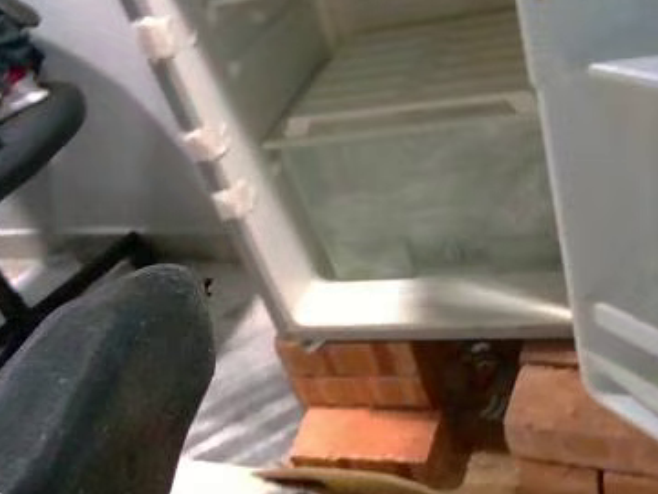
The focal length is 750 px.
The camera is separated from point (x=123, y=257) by 1.637 m.
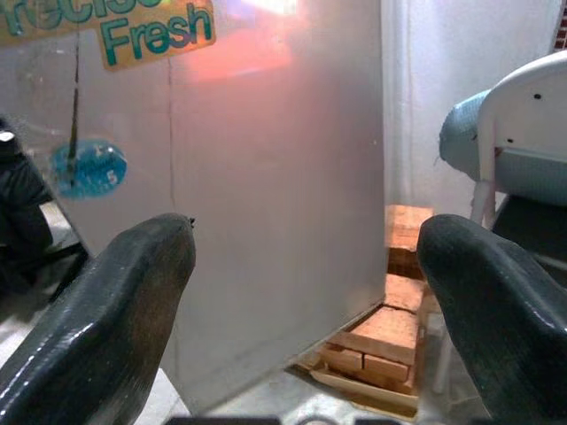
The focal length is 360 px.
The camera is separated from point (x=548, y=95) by 0.427 m.
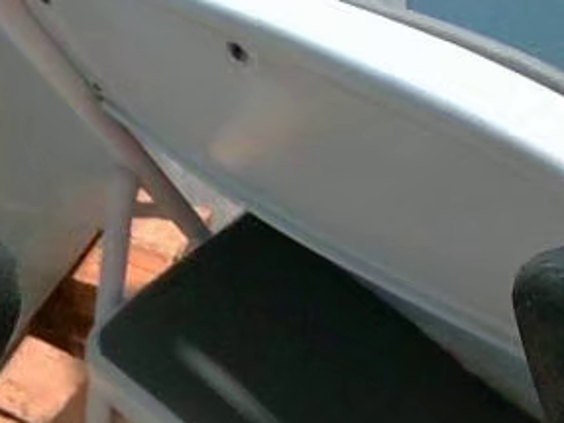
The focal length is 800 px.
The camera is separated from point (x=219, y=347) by 0.570 m.
